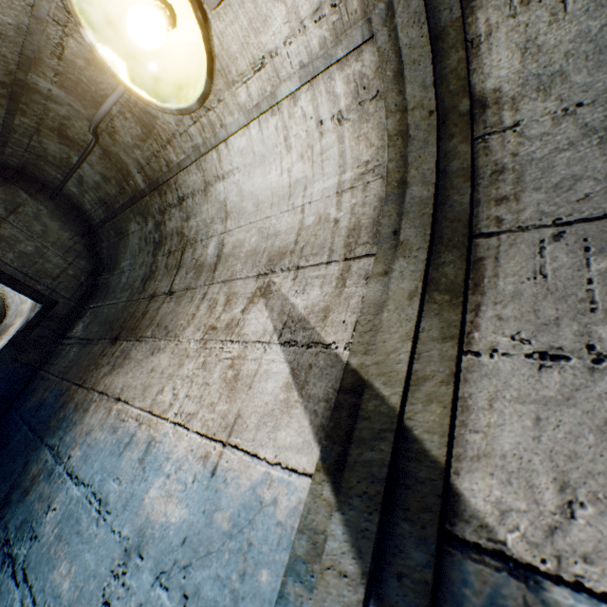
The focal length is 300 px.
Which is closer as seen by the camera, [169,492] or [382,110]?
[169,492]

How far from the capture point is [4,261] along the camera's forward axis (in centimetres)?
270

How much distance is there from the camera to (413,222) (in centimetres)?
87

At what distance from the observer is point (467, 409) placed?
1.95 ft

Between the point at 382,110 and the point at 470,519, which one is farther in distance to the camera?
the point at 382,110

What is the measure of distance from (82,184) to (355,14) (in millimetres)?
2685

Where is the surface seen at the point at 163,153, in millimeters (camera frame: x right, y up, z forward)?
(-908, 976, 1970)

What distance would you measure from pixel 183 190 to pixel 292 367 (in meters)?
1.62

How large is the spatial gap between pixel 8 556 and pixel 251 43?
2369 millimetres

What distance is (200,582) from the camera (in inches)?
27.5

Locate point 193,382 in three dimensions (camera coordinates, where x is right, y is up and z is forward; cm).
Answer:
(-43, -31, 120)

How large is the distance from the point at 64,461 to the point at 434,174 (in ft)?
6.46

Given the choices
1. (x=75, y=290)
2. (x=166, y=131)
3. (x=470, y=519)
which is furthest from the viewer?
(x=75, y=290)

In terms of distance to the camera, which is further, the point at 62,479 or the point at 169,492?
the point at 62,479

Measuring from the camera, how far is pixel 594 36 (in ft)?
2.45

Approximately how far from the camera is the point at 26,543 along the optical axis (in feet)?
3.99

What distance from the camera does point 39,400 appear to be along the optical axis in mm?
2234

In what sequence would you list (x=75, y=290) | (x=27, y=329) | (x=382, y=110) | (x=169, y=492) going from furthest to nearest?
(x=75, y=290)
(x=27, y=329)
(x=382, y=110)
(x=169, y=492)

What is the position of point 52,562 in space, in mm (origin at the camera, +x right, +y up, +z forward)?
(-868, -897, 1050)

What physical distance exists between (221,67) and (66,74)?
3.37 feet

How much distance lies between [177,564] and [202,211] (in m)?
1.71

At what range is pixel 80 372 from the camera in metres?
2.08

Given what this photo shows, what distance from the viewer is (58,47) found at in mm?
1585
